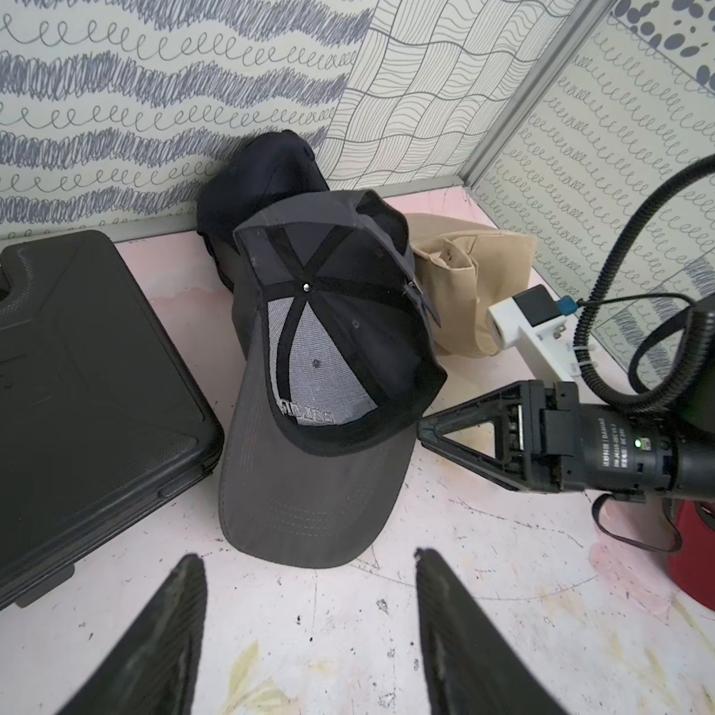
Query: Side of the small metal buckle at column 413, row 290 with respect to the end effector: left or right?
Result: right
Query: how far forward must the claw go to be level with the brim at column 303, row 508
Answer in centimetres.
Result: 14.8 centimetres
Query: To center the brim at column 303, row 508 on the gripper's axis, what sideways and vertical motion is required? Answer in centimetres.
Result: 0.5 centimetres to the left, 14.0 centimetres down
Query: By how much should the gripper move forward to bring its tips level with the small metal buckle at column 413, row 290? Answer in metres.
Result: 0.228 metres
